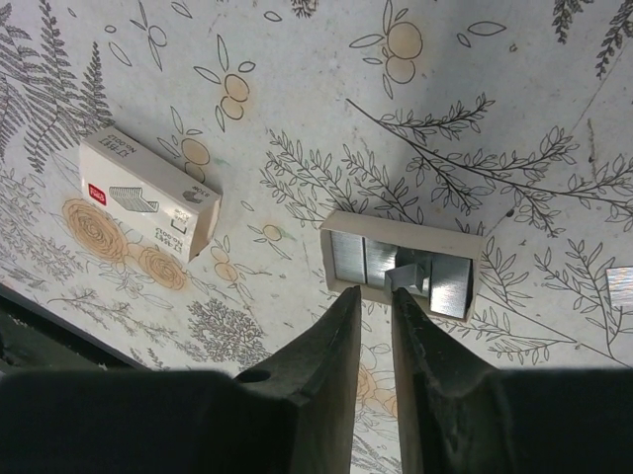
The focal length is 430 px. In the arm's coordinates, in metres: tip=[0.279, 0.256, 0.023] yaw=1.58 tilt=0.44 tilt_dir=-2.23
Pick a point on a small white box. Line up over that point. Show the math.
Small white box: pixel (150, 197)
Going straight down, the gripper lands at: (383, 280)
Error right in the image ≈ -0.094 m
Error up in the image ≈ 0.021 m
Image right, in the arm's axes = (cos(yaw), sin(yaw)) = (cos(1.58), sin(1.58)) = (-0.009, 1.000)
Image up, in the arm's axes = (-sin(yaw), cos(yaw)) = (-1.000, -0.009)
Move = error right × image right + error up × image up = -0.094 × (-0.009, 1.000) + 0.021 × (-1.000, -0.009) = (-0.020, -0.094) m
Target = tip + move = (0.279, 0.256) + (-0.020, -0.094) = (0.259, 0.162) m
Distance to move = √((-0.020)² + (-0.094)²) = 0.096 m
Already lined up (within 0.02 m)? 0.096 ≥ 0.02, so no
